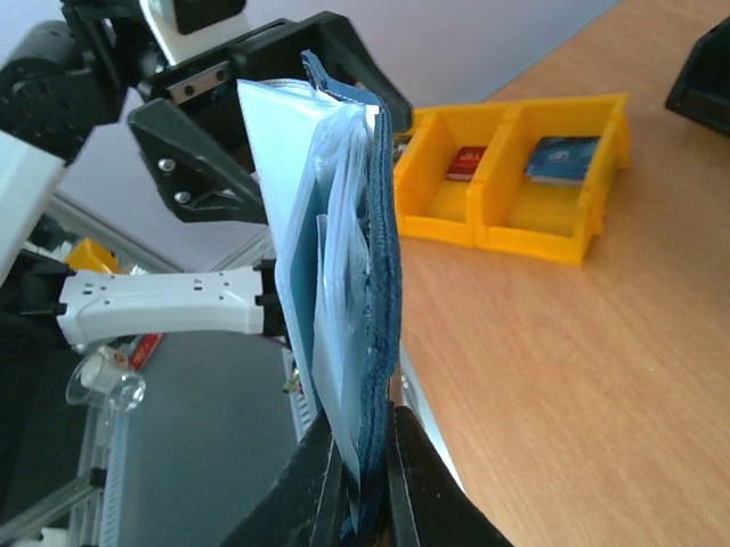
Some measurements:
### Where along the depth axis is pixel (80,148), counting from the camera? No need to be exact.
approximately 31 centimeters

### How far off is pixel (35,74) from whoever took this picture? No need to be exact.
approximately 27 centimeters

### Does pixel (172,285) lie beyond 20 centimeters of the camera?
yes

### camera distance: pixel (381,335) less than pixel (419,150)?
yes

### what depth is pixel (552,166) at
No need to be exact.
approximately 52 centimeters

### How far apart, point to point, are pixel (35,74) and pixel (172,285)? No need to be exact.
approximately 24 centimeters

### Please report the distance between the lens and pixel (461,335). No need to be exact.
approximately 50 centimeters

### How far does pixel (80,148) sit from pixel (552,166)? No need to be exact.
approximately 47 centimeters

